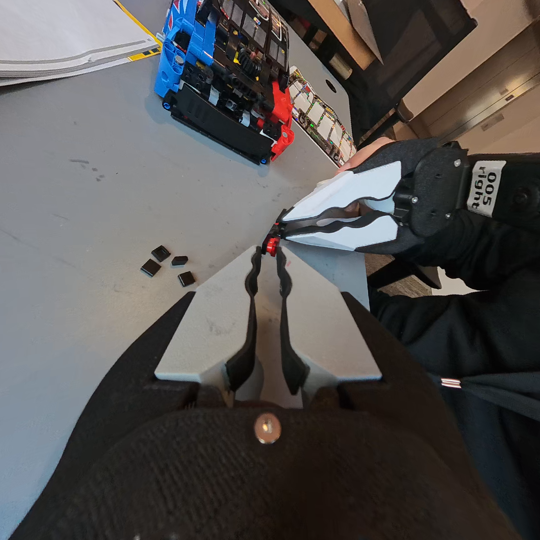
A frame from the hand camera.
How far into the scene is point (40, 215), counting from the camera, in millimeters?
around 114 mm
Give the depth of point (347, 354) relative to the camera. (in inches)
around 2.8 in
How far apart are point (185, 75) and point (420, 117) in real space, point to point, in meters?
around 6.600 m
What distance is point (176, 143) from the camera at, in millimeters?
around 183 mm
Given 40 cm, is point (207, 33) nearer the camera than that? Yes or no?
yes
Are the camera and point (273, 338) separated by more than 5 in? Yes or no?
yes
